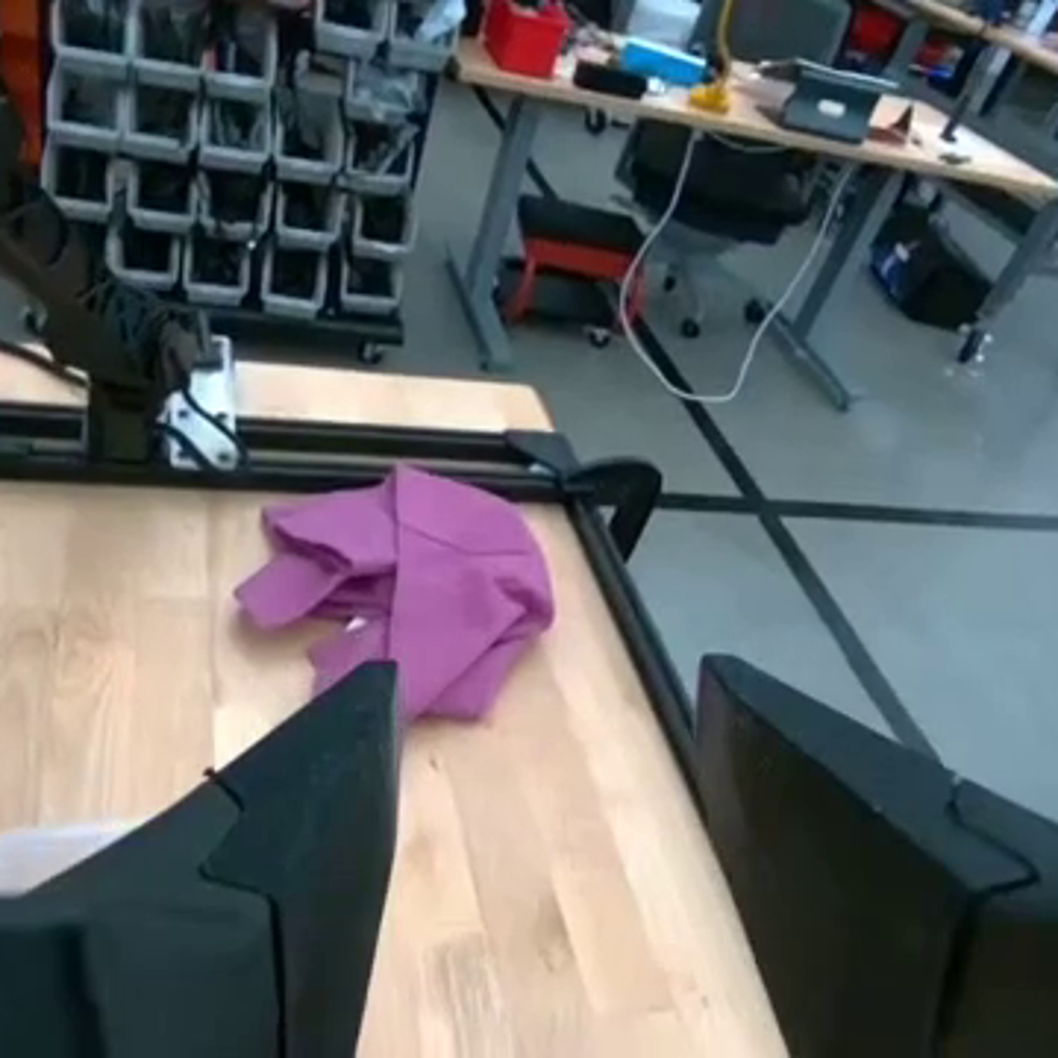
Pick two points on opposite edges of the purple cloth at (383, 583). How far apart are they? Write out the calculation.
Real size ≈ 19.3 cm
Edges: (275, 548), (532, 633)
Size in pixels = √((532 - 275)² + (633 - 548)²) = 271 px
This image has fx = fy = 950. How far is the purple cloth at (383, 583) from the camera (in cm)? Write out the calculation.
Depth = focal length · real size / size in pixels = 950 · 19.3 / 271 = 67.7 cm
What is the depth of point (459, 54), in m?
2.213
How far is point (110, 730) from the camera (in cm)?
55.8
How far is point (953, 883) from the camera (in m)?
0.059
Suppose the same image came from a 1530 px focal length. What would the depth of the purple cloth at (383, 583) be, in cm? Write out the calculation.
Depth = focal length · real size / size in pixels = 1530 · 19.3 / 271 = 109.0 cm
